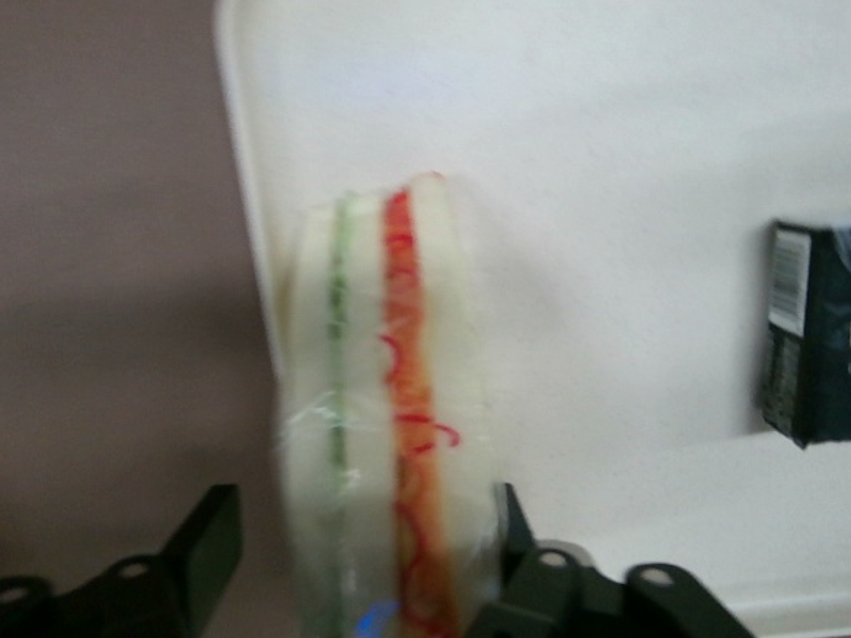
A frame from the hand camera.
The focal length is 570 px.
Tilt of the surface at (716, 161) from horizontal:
0 deg
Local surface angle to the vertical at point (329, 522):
67 deg
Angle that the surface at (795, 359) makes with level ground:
90 deg
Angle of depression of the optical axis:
76 deg
